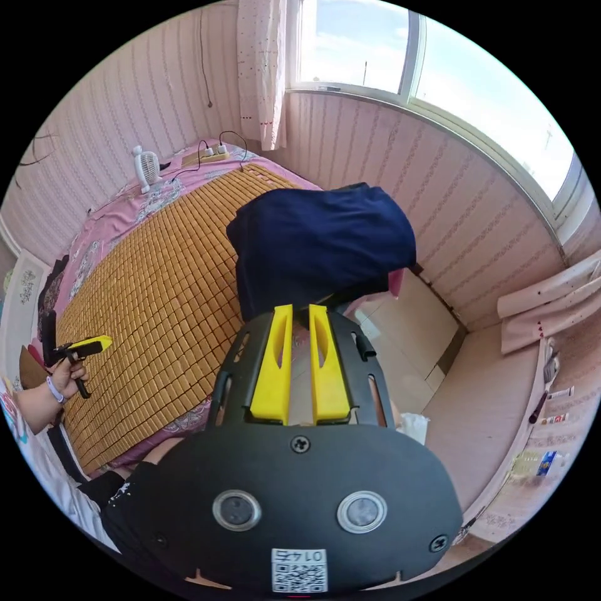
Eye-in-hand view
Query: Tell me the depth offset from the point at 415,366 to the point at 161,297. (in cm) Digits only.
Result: -43
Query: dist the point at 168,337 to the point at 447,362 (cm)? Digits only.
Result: 133
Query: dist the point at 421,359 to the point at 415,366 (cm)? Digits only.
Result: 6
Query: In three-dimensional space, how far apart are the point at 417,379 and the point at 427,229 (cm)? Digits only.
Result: 83
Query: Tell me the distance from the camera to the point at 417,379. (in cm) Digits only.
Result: 80
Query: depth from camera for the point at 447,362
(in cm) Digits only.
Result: 82
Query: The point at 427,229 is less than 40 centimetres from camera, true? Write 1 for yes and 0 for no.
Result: 0
